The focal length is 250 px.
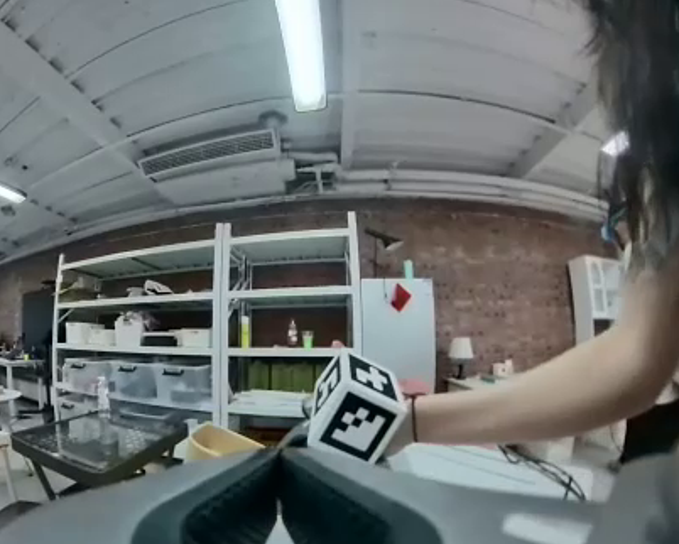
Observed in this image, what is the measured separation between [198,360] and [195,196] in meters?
1.72

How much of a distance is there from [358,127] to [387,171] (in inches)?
18.66

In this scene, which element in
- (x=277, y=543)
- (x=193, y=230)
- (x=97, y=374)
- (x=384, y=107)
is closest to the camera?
(x=277, y=543)

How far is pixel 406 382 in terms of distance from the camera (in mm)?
1555

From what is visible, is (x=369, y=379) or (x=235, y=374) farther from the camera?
(x=235, y=374)

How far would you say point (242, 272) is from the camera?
237.9 cm

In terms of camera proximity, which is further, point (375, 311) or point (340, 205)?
point (340, 205)

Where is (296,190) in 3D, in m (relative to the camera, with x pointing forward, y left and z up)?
(2.623, 0.416, 0.852)

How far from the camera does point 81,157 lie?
1.59 metres

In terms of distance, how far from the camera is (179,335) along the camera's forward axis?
176.1 cm

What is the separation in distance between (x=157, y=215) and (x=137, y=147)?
874 millimetres

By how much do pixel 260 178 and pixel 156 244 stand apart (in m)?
1.52

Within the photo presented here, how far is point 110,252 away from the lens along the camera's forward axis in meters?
2.51

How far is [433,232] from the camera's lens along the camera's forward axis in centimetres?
274.2

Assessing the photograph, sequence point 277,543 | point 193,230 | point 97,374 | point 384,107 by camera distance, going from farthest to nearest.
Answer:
point 193,230
point 384,107
point 97,374
point 277,543

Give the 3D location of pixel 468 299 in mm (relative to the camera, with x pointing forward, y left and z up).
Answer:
(2574, -1313, -243)

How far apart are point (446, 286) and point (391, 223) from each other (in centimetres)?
83.4

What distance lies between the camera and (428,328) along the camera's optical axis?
183.2 cm

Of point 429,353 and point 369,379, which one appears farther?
point 429,353

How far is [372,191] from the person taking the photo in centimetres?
257.3

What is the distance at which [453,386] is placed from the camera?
2.15 metres

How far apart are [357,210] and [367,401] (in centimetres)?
267.3

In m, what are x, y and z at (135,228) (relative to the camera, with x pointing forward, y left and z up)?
(2.610, 2.496, 0.669)
